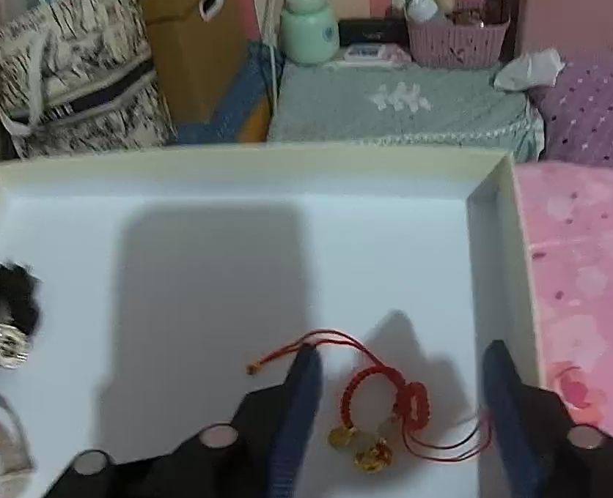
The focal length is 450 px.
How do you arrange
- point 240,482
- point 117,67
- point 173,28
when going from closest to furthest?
point 240,482 → point 117,67 → point 173,28

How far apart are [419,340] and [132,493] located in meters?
0.14

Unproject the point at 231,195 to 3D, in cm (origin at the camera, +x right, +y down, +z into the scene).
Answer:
(-4.0, -2.8, 23.6)

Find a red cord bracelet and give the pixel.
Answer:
(384,405)

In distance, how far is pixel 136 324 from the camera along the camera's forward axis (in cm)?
20.7

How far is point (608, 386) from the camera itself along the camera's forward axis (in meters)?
0.14

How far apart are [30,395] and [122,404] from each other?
0.205 feet

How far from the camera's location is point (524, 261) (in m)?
0.15

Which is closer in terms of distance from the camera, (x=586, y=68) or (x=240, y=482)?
(x=240, y=482)

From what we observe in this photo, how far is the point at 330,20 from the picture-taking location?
0.80 metres

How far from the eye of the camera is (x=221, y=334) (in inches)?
7.74

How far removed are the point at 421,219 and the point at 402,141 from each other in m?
0.50

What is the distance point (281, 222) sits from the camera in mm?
224

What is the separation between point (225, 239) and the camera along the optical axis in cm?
22.4

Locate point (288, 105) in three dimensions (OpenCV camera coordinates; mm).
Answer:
(-38, -257, 787)

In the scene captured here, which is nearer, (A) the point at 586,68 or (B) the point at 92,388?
(B) the point at 92,388

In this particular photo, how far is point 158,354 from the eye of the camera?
0.644 feet

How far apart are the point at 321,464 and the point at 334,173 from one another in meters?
0.13
